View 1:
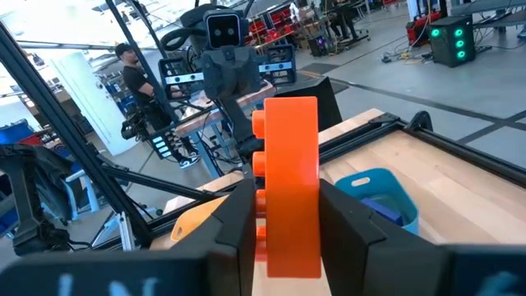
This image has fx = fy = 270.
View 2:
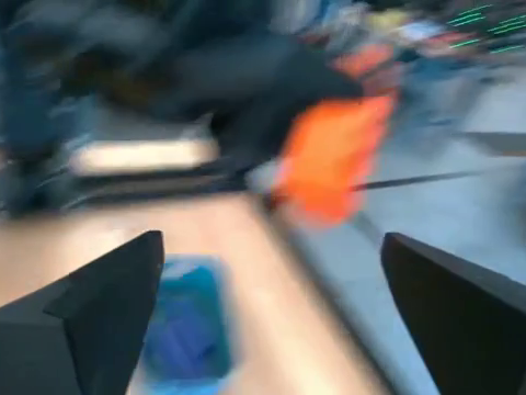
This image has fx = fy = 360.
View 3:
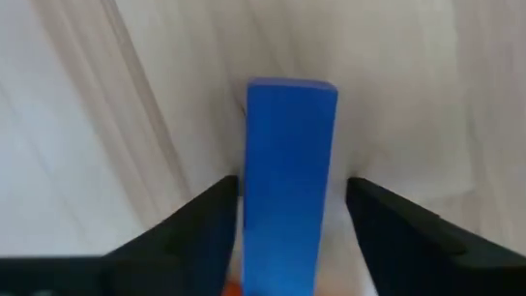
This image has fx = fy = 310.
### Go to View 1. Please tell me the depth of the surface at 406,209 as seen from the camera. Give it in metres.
0.42 metres

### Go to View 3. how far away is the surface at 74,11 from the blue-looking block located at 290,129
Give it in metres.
0.07 metres

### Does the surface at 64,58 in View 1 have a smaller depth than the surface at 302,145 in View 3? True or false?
false

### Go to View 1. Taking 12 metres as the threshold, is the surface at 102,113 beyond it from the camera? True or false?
false

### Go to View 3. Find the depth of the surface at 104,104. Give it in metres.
0.09 metres

